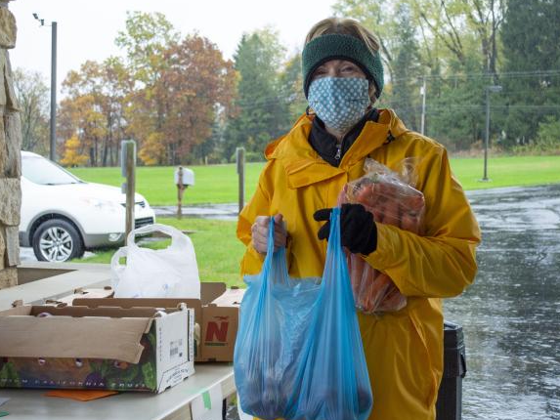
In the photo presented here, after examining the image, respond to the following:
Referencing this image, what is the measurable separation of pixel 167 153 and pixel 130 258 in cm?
1248

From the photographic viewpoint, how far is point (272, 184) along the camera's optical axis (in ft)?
6.92

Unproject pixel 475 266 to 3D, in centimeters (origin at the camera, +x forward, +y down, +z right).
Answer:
(191, 13, 46)

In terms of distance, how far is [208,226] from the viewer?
14558 millimetres

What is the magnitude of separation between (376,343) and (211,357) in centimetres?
113

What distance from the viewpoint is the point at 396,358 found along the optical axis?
190 cm

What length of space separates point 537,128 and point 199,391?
22.1 m

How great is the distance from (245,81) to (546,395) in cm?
1399

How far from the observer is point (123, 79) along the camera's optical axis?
1431cm

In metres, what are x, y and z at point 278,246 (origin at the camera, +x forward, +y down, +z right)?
(1.97, 0.09, 0.00)

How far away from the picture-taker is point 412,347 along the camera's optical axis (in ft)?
6.30

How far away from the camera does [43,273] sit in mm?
5094

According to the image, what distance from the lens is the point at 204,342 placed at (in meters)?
2.92

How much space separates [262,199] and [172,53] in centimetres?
1433

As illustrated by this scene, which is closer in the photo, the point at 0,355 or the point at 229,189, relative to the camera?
the point at 0,355

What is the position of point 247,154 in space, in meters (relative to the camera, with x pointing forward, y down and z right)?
(18.13, -1.21, -0.71)

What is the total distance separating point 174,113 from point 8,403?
42.2 feet

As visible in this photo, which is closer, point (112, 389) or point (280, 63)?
point (112, 389)

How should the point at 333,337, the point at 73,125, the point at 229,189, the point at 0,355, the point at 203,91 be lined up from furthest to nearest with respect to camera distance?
the point at 229,189, the point at 203,91, the point at 73,125, the point at 0,355, the point at 333,337

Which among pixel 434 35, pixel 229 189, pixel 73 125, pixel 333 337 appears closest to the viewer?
pixel 333 337

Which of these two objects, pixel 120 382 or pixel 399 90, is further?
pixel 399 90

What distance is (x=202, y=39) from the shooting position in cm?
1726

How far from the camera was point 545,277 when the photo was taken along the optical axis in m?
9.76
